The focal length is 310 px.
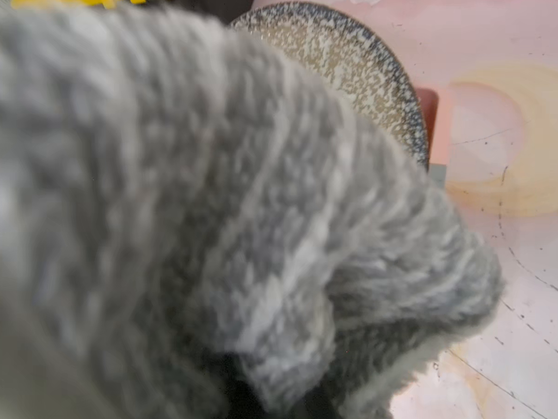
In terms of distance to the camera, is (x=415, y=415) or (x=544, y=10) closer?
(x=415, y=415)

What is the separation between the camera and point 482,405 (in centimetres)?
24.6

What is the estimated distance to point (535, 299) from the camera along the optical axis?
250 mm

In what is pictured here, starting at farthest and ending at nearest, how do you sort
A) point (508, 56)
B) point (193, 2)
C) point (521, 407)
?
point (193, 2) > point (508, 56) > point (521, 407)

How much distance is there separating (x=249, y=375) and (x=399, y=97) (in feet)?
0.744

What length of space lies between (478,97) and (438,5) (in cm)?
13.5

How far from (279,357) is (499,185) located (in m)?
0.293

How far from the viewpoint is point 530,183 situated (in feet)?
0.890

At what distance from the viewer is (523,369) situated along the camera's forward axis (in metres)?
0.242

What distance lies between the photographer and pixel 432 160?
0.227 m

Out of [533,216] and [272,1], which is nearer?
[533,216]

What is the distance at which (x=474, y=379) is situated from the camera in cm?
25.1

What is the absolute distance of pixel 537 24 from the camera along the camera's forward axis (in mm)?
307

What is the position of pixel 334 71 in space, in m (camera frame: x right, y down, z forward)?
(0.051, -0.117, 0.272)

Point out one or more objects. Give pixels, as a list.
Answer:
- grey cloth (127, 219)

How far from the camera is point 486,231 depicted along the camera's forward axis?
274 mm

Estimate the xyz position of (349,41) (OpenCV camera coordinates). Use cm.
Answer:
(5.9, -13.2, 25.0)

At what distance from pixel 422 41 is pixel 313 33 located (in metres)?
0.168
